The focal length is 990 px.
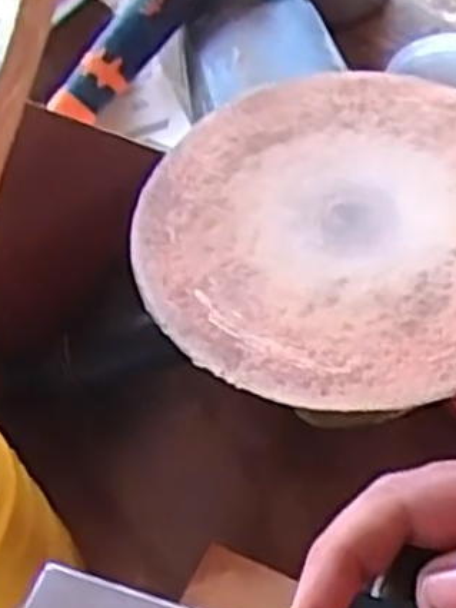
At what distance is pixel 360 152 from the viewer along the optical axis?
0.428 metres

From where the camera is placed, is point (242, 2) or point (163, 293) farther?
point (242, 2)

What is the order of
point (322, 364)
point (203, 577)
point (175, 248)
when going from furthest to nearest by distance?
point (203, 577)
point (175, 248)
point (322, 364)

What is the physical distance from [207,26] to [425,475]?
0.356m

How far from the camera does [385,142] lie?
0.429 m

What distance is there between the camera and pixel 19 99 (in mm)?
343

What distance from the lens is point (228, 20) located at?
1.870 ft

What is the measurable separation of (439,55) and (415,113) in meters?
0.246

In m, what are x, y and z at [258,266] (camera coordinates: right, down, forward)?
(0.012, -0.015, 0.395)

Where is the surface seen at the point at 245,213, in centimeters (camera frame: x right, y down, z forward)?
(0.7, -3.8, 41.1)

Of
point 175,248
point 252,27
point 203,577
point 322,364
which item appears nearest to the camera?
point 322,364

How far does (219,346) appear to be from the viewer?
1.233ft

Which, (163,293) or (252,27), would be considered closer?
(163,293)

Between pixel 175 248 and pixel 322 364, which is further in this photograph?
pixel 175 248

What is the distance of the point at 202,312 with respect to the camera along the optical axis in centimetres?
38.6

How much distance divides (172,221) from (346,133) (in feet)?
0.290

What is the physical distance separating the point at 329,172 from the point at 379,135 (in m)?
0.031

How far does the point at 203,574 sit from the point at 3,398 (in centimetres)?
12.6

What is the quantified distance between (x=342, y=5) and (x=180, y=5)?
0.146 m

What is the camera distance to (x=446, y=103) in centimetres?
43.5

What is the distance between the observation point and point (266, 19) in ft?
1.895

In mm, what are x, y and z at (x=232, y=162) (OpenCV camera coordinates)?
(2, -62, 430)

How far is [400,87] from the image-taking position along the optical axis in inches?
17.46
